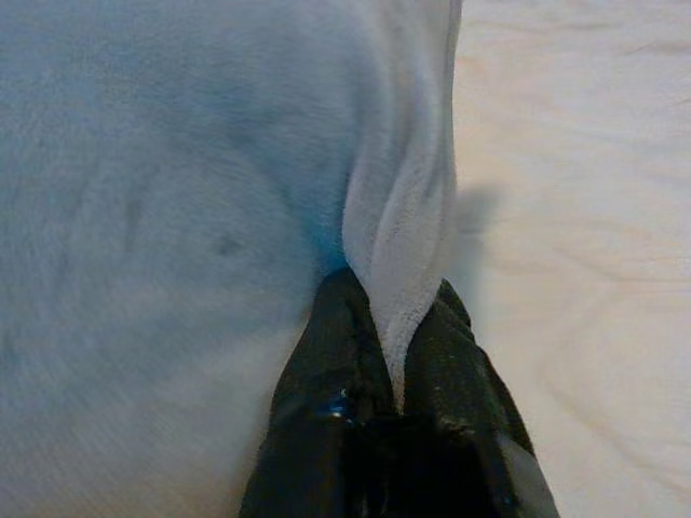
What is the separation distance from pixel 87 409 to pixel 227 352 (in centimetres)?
2.4

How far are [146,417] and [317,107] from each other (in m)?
0.065

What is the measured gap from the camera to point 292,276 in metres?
0.090

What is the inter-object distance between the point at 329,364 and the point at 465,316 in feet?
0.082

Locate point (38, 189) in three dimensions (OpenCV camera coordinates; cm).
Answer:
(-5.8, -1.2, 8.1)

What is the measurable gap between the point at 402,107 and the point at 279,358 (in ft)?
0.177

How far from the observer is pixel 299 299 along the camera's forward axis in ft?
0.291

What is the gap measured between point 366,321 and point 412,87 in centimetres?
4.8

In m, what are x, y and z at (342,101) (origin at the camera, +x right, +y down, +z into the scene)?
(-0.001, -0.031, 0.087)

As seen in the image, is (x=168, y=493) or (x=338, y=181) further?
(x=338, y=181)

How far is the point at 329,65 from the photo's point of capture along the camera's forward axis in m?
0.087

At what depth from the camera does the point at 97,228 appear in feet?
0.268

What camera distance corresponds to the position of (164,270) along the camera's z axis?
8.3 cm

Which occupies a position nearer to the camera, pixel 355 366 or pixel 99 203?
pixel 355 366

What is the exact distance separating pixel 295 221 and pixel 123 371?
4.2 cm

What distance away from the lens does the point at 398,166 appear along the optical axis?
3.25 inches

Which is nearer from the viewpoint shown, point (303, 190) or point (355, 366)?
point (355, 366)

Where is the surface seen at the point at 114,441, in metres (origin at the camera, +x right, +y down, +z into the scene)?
(-0.037, 0.030, 0.070)

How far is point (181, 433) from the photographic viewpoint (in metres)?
0.072

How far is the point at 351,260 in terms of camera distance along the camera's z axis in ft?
0.272

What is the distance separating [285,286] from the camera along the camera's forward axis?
89mm
